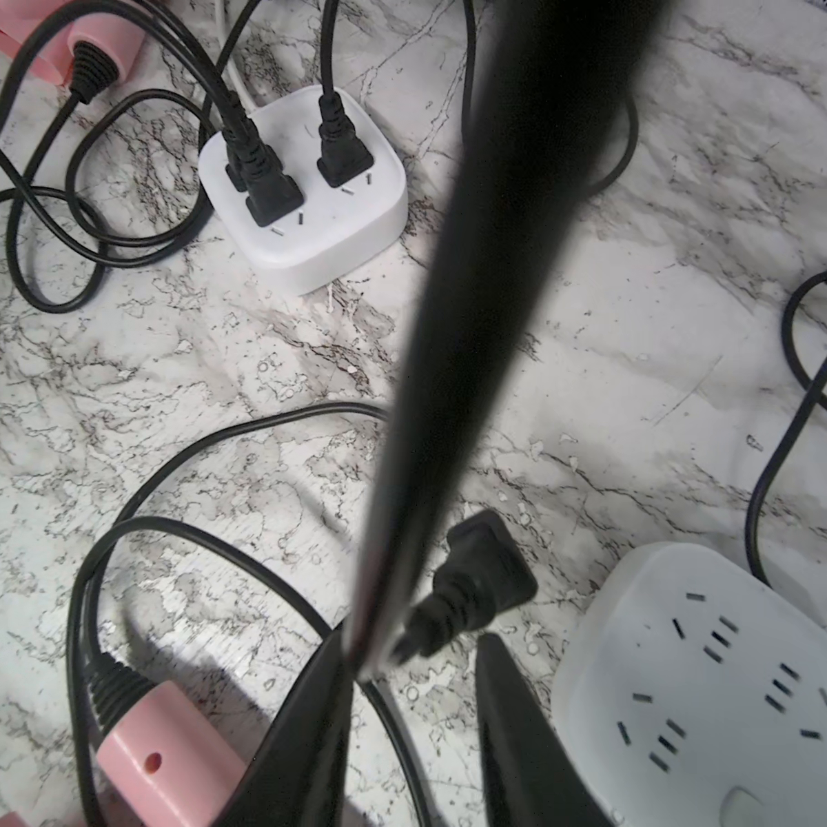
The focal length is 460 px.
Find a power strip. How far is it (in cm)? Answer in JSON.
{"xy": [347, 222], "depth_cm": 24.1}
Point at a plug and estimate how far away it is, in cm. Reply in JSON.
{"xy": [347, 156], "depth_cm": 24.1}
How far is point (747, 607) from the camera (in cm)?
18.4
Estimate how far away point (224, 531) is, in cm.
22.8
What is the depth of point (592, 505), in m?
0.227
